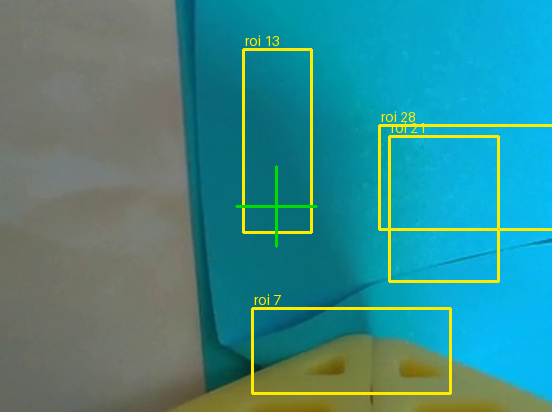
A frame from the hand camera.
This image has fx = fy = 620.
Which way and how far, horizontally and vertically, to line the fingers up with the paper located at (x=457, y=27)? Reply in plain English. Centering the claw on the paper located at (x=457, y=27) means moving it 0.5 inches to the right and 1.8 inches up.
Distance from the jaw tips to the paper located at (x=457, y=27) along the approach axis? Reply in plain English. Looking down the gripper's axis, the fingertips are behind the paper located at (x=457, y=27) by 0.8 inches.
